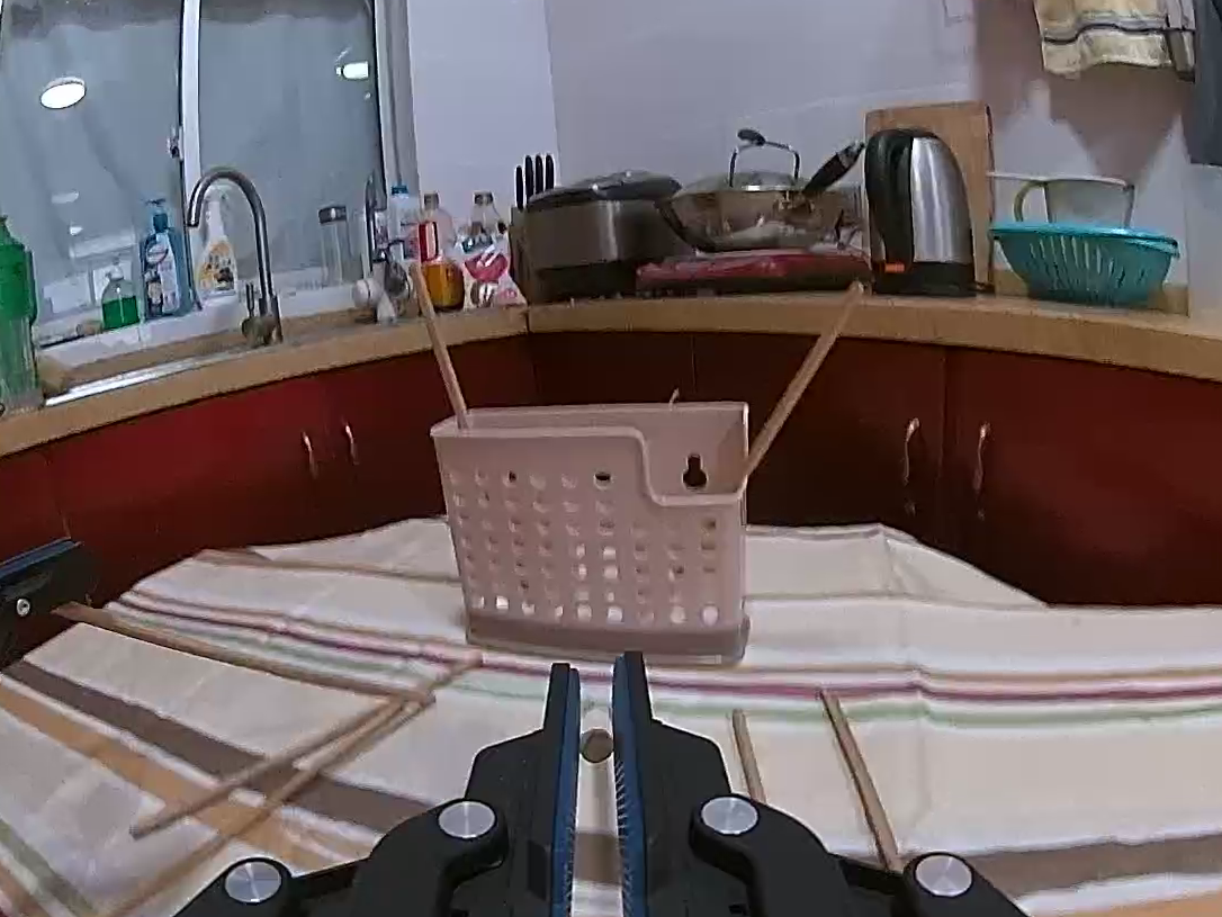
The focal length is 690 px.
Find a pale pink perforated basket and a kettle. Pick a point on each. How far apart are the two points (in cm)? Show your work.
Pale pink perforated basket: at (598, 528), depth ~ 39.3 cm
Kettle: at (923, 249), depth ~ 75.4 cm
Gap across the image ~ 53.5 cm
Depth gap = 75.4 - 39.3 = 36.1 cm
Straight-line distance = sqrt(gap across the image**2 + depth gap**2) = sqrt(53.5**2 + 36.1**2) = 64.5 cm
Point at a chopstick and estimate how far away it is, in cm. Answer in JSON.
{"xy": [779, 421], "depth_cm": 35.4}
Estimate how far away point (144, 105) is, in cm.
118.9
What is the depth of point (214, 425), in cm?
82.5
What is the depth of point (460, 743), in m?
0.354
